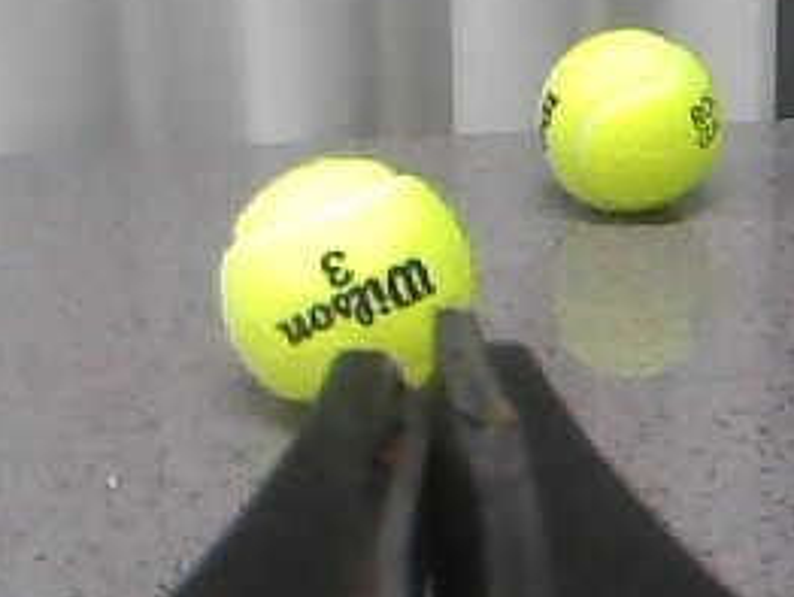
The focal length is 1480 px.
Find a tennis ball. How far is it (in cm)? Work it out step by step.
Location: (346, 277)
Endpoints: (218, 295), (473, 257)
Size in the image = √((473 - 218)² + (295 - 257)²) = 258 px
Real size ≈ 6.8 cm
Distance = focal length × real size / size in the image = 1480 × 6.8 / 258 = 39.0 cm
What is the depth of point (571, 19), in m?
0.683
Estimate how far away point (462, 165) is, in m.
0.633
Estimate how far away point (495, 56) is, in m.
0.669
